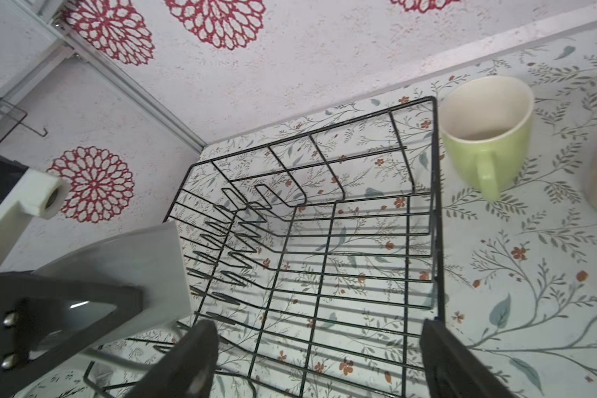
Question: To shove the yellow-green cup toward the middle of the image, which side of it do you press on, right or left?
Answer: Right.

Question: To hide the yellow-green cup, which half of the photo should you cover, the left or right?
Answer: Right.

